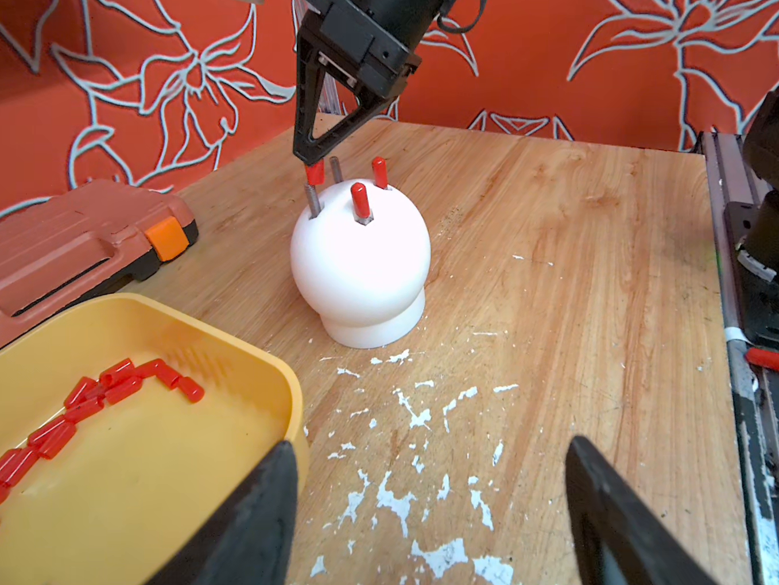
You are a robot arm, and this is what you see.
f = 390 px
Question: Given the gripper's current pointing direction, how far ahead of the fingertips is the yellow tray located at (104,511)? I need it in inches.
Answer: Around 3.4 in to go.

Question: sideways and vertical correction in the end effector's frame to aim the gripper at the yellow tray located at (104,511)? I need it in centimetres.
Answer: It's 20.8 cm to the left and 17.2 cm down.

